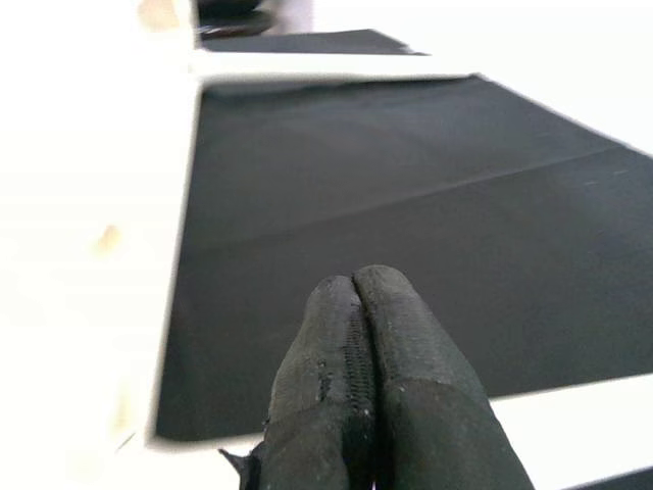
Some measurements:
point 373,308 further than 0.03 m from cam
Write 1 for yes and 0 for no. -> 1
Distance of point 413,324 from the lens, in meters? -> 0.070 m
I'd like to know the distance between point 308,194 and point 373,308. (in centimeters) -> 32.6 cm
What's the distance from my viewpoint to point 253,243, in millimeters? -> 339 mm
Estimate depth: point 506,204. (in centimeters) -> 38.4 cm
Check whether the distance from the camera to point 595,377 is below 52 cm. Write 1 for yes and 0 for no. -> 1
